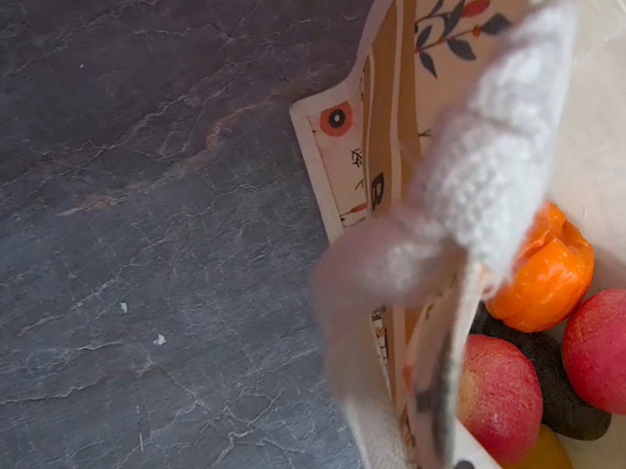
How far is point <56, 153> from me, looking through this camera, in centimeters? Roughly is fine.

Looks like 35 cm.

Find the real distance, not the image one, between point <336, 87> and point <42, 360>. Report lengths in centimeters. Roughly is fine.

I get 24 cm.

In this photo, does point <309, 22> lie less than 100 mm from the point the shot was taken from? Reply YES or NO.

NO.

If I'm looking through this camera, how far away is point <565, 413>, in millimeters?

The depth is 238 mm.

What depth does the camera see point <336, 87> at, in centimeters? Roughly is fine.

Point <336, 87> sits about 33 cm away.

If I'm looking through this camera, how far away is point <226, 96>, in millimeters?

I'd estimate 344 mm.

